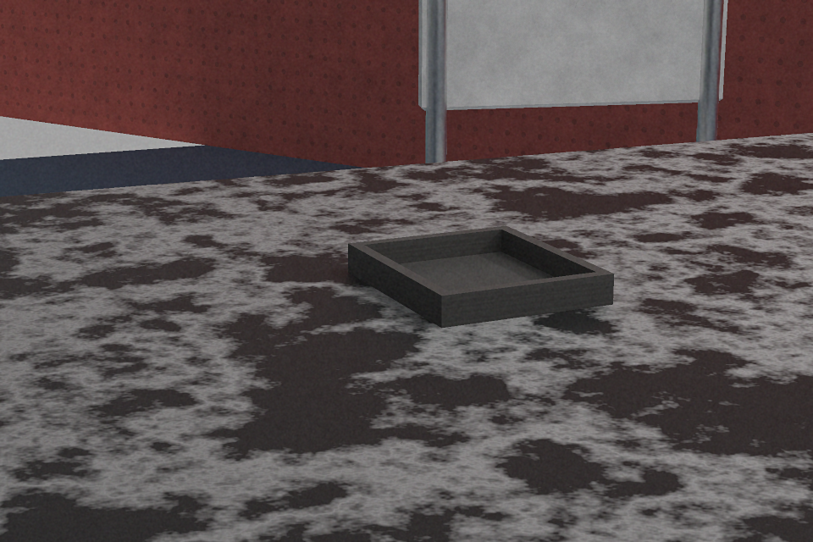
Between the tray at 479,268 and the spot at pixel 73,204, which is nearer the lens? Reply in plain English.
Of the tray at 479,268 and the spot at pixel 73,204, the one nearer the lens is the tray at 479,268.
With the spot at pixel 658,30 as zero, what's the depth of the spot at pixel 541,115? No need to be exact. Reply in plain English.
Taking the spot at pixel 658,30 as the reference, the spot at pixel 541,115 is farther away by 233 cm.
quick q: the spot at pixel 394,225 farther from cam than the spot at pixel 765,6? (yes/no)
no
is the spot at pixel 520,183 further away than 40 cm from cam
(yes/no)
yes
In this picture, how far from the camera is the spot at pixel 124,461? No need to be exact. Reply in plain English.
The estimated depth of the spot at pixel 124,461 from the camera is 58 cm.
How distant is the tray at 479,268 from the spot at pixel 541,115? No need to be exact. Reply in plain English.
The estimated distance from the tray at 479,268 to the spot at pixel 541,115 is 383 cm.
